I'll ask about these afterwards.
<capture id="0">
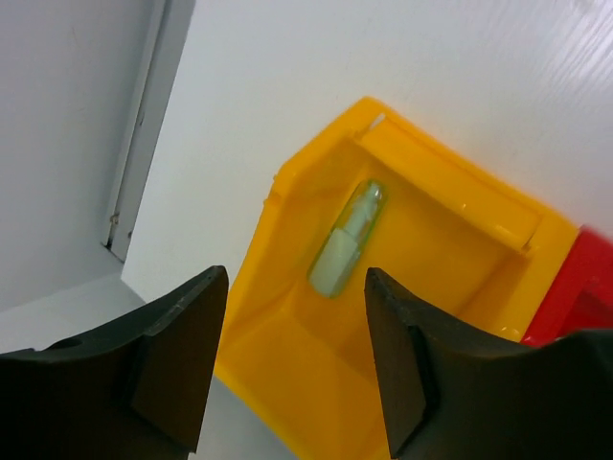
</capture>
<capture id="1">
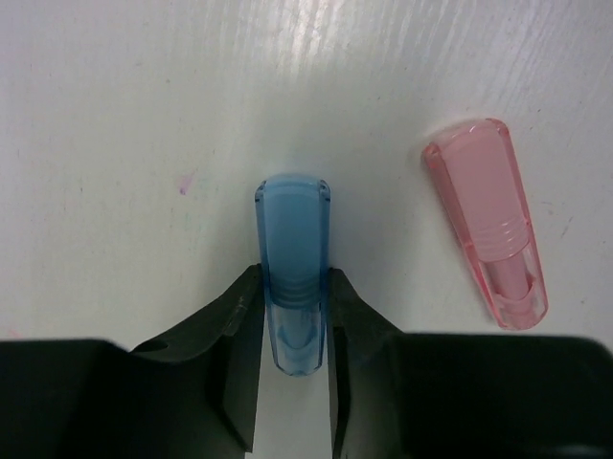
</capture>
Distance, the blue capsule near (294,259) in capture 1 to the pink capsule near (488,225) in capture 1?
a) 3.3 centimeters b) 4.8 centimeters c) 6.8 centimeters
c) 6.8 centimeters
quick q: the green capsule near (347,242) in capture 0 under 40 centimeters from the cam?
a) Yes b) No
a) Yes
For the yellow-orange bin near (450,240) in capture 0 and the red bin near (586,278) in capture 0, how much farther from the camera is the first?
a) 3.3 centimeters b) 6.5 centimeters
b) 6.5 centimeters
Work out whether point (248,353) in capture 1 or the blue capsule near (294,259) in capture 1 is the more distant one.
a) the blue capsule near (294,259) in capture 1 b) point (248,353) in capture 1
a) the blue capsule near (294,259) in capture 1
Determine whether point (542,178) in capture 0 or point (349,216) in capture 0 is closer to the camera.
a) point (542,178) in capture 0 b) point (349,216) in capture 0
a) point (542,178) in capture 0
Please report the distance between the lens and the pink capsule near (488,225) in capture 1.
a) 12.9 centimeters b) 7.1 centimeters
a) 12.9 centimeters
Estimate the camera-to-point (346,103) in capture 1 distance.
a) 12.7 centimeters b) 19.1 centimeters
a) 12.7 centimeters
